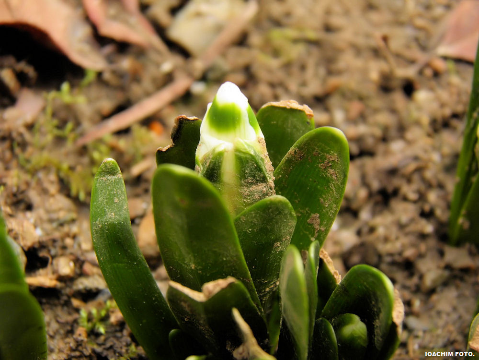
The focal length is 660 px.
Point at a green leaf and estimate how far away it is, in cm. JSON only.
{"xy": [195, 230], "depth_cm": 12.0}
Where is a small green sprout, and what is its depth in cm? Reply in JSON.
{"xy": [96, 318], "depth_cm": 16.8}
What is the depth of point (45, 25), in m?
0.211
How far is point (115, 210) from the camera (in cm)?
13.4
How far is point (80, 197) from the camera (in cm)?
20.2
